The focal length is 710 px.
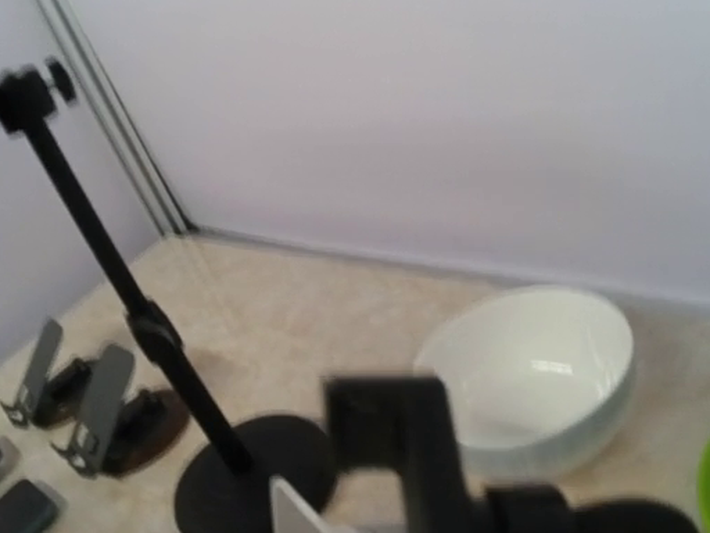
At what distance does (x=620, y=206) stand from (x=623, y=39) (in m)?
0.117

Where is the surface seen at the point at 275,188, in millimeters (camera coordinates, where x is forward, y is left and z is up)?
(734, 83, 82)

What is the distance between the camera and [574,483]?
35.7 cm

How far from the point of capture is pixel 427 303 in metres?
0.553

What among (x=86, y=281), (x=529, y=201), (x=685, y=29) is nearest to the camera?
(x=685, y=29)

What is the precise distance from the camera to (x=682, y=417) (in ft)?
1.193

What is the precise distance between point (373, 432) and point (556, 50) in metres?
0.345

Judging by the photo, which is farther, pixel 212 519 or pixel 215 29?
pixel 215 29

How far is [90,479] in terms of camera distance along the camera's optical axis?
0.493 metres

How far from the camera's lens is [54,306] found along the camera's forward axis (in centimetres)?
86.4

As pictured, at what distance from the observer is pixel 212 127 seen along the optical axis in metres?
0.744

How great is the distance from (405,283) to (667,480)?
295 mm

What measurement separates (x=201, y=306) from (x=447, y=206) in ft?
0.913

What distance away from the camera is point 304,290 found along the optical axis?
0.648m

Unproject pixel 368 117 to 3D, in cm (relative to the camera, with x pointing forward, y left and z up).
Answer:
(57.0, -1.1, 12.1)

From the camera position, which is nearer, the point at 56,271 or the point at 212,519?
the point at 212,519

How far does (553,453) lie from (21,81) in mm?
301

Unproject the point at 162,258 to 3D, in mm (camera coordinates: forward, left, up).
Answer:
(855, 237, 10)

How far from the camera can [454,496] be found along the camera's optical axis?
117 mm

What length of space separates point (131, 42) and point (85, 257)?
0.954 ft

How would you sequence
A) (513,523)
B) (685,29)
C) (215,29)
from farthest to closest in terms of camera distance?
(215,29), (685,29), (513,523)

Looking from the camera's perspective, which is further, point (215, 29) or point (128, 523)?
point (215, 29)

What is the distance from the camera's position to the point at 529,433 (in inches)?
14.81
